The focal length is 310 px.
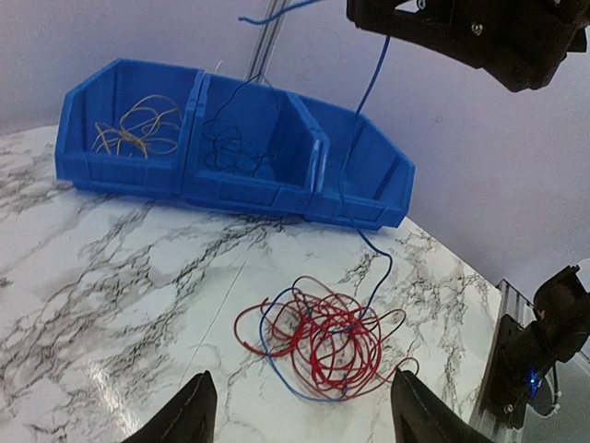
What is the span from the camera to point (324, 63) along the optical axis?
612 millimetres

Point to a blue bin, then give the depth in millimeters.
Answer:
[239,190], 349 millimeters

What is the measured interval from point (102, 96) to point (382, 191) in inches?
17.42

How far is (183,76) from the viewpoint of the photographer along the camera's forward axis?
438 mm

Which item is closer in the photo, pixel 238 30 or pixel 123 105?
pixel 123 105

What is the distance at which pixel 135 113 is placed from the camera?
1.459 ft

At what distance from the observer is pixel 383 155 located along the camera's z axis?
1.570 ft

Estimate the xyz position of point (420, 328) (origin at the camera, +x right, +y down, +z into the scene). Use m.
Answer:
(0.141, 0.118, 0.335)

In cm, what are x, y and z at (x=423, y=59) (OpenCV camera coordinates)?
(22.5, -30.8, 48.4)

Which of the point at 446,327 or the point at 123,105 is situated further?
the point at 123,105

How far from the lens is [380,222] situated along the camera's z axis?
0.433 meters

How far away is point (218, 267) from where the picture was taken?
0.308 meters

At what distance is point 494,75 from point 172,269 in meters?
0.300

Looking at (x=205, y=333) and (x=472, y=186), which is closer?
(x=205, y=333)

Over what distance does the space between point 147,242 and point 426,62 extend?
21.07 inches

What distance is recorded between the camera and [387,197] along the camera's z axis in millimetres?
458

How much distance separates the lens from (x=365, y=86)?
574 millimetres

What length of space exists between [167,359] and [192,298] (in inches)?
2.61
